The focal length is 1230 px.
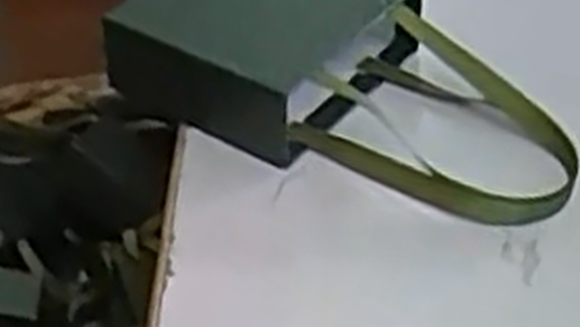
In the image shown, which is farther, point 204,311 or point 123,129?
point 123,129

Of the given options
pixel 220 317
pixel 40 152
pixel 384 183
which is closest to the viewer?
pixel 220 317

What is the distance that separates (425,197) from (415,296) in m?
0.040

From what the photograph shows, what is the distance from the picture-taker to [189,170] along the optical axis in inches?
17.53

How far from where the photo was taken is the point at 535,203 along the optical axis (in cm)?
43.1

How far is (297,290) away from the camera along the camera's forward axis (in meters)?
0.407

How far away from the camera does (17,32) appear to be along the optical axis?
1.464m

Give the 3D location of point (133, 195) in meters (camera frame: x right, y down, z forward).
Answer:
(-0.110, 0.023, 0.861)

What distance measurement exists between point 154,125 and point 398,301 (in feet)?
1.807

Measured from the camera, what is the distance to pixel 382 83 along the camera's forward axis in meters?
0.488

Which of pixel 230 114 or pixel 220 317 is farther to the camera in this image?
pixel 230 114

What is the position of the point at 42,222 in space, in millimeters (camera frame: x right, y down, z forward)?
(-176, 43, 869)

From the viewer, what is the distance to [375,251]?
0.421m

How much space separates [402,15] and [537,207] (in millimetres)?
88

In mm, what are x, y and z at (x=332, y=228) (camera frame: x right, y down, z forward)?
(14, 22, 427)

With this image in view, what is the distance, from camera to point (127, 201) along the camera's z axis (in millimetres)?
855

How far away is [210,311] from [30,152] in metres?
0.501

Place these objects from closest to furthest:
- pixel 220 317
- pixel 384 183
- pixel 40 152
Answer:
pixel 220 317, pixel 384 183, pixel 40 152

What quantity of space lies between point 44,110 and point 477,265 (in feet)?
1.946

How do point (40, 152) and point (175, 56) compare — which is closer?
point (175, 56)

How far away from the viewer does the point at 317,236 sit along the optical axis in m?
0.422

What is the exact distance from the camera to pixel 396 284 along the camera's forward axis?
413 millimetres

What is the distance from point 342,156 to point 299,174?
1.7 centimetres
